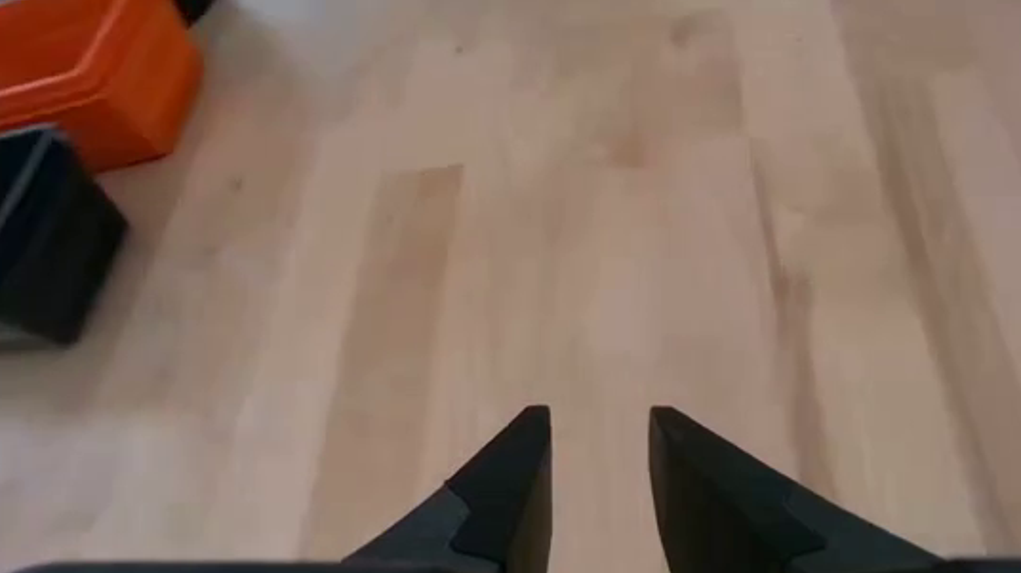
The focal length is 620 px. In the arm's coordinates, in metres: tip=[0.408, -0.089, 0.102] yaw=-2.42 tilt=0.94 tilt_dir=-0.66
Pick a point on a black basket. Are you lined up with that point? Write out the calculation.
Black basket: pixel (25, 219)
Going straight down, the gripper lands at: (662, 571)
Offset right in the image ≈ -0.291 m
Offset up in the image ≈ 0.168 m
Image right, in the arm's axes = (cos(yaw), sin(yaw)) = (cos(-2.42), sin(-2.42)) = (-0.751, -0.661)
Image up, in the arm's axes = (-sin(yaw), cos(yaw)) = (0.661, -0.751)
Move = offset right * image right + offset up * image up = -0.291 * (-0.751, -0.661) + 0.168 * (0.661, -0.751) = (0.330, 0.066) m
New position = tip + move = (0.408, -0.089) + (0.330, 0.066) = (0.738, -0.023) m
Distance to move = sqrt(0.330^2 + 0.066^2) = 0.337 m
Lined up (within 0.02 m)? 0.337 >= 0.02, so no
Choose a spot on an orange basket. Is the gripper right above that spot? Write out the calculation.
Orange basket: pixel (105, 39)
Going straight down, the gripper lands at: (662, 571)
Offset right in the image ≈ -0.280 m
Offset up in the image ≈ 0.290 m
Image right, in the arm's axes = (cos(yaw), sin(yaw)) = (cos(-2.42), sin(-2.42)) = (-0.751, -0.661)
Image up, in the arm's axes = (-sin(yaw), cos(yaw)) = (0.661, -0.751)
Move = offset right * image right + offset up * image up = -0.280 * (-0.751, -0.661) + 0.290 * (0.661, -0.751) = (0.402, -0.033) m
New position = tip + move = (0.408, -0.089) + (0.402, -0.033) = (0.810, -0.122) m
Distance to move = sqrt(0.402^2 + (-0.033)^2) = 0.403 m
Lined up (within 0.02 m)? 0.403 >= 0.02, so no
